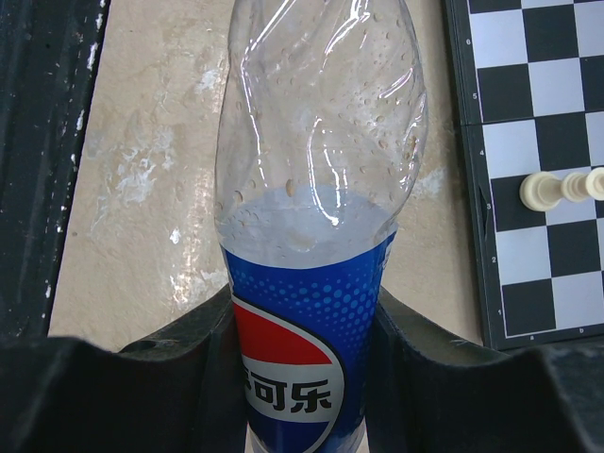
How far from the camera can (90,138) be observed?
9.65 inches

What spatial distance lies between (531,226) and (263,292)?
223 millimetres

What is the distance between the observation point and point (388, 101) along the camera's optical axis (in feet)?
0.29

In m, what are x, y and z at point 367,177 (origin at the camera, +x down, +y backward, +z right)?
(-0.013, -0.087, 0.014)

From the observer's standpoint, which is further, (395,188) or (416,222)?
(416,222)

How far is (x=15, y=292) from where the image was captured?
0.24m

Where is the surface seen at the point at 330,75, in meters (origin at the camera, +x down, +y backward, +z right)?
(-0.035, -0.082, 0.005)

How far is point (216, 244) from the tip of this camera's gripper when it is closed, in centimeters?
12.0

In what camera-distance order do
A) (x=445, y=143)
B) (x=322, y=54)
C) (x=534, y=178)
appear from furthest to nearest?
(x=445, y=143) → (x=534, y=178) → (x=322, y=54)

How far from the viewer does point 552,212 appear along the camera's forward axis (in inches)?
9.61

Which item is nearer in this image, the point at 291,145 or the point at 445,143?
the point at 291,145

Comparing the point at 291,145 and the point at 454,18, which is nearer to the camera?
the point at 291,145

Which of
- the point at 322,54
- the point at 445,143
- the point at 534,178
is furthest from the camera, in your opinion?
the point at 445,143

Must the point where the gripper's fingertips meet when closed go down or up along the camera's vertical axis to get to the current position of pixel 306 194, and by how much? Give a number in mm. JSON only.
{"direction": "up", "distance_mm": 26}

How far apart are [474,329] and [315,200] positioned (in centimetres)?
22.9

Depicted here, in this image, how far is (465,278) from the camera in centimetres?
26.3

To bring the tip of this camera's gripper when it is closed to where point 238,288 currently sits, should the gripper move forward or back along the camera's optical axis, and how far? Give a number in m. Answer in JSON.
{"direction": "back", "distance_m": 0.057}

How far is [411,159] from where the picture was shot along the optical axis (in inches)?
3.81

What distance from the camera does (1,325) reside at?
9.46 inches

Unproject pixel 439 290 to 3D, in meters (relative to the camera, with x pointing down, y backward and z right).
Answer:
(0.041, -0.262, 0.092)

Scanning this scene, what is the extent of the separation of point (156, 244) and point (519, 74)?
26.6 centimetres

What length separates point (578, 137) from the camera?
0.24 m

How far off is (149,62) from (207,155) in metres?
0.07

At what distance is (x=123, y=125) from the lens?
246 millimetres

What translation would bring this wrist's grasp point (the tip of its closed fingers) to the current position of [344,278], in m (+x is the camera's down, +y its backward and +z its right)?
(-0.007, 0.062, 0.010)

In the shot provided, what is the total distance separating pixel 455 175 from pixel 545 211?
0.06 meters

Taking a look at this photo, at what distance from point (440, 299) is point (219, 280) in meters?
0.15
